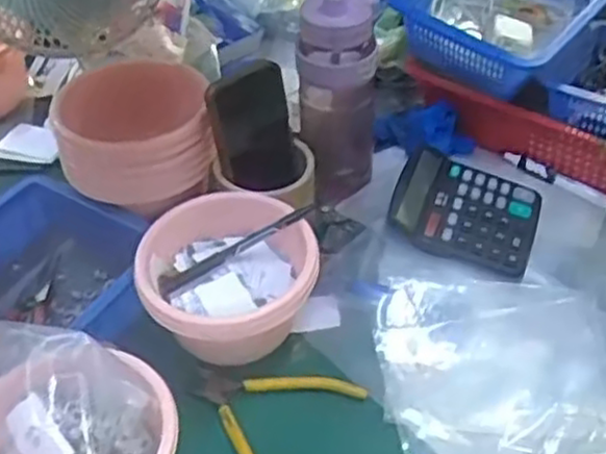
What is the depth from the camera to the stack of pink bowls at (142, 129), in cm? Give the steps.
Edges: (54, 135), (212, 135)
Physical span across the line of sight: about 15.8 cm
Span in pixels = 212 - 54 = 158 px
Focal length: about 750 px
Distance = focal length * physical span / span in pixels = 750 * 15.8 / 158 = 75.0 cm
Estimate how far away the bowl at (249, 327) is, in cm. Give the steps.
Edges: (133, 270), (320, 270)
Physical span across the line of sight: about 16.7 cm
Span in pixels = 320 - 133 = 187 px
Distance = focal length * physical span / span in pixels = 750 * 16.7 / 187 = 67.0 cm
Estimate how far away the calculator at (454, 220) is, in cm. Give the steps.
Edges: (395, 185), (533, 243)
Physical span across the line of sight: about 15.6 cm
Span in pixels = sqrt((533 - 395)^2 + (243 - 185)^2) = 150 px
Distance = focal length * physical span / span in pixels = 750 * 15.6 / 150 = 78.0 cm
